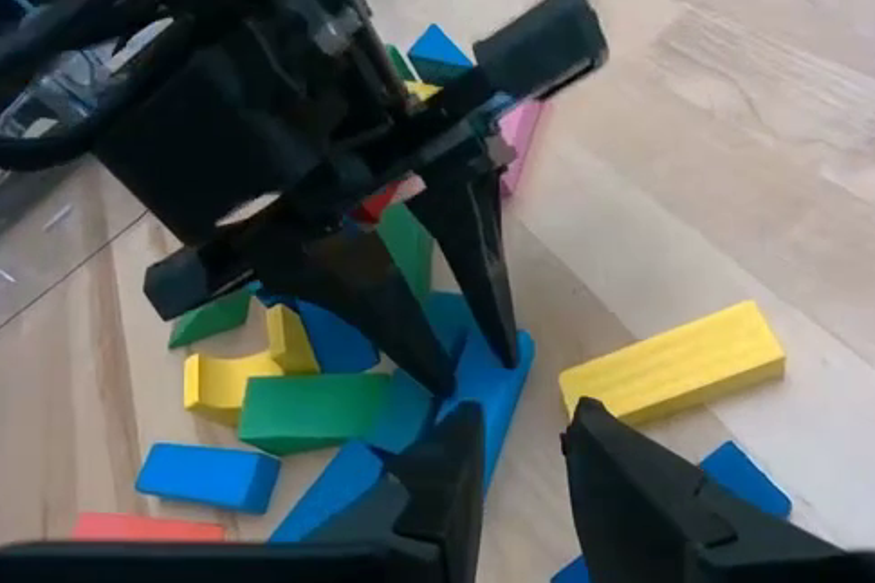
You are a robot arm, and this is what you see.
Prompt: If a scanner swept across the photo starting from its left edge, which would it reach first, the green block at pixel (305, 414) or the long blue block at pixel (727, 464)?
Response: The green block

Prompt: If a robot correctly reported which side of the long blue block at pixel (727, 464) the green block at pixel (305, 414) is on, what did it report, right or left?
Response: Left

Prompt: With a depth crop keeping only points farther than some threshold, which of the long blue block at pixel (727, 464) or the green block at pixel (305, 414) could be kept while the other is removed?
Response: The green block

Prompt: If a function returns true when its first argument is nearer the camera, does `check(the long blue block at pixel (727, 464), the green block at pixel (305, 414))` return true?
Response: Yes

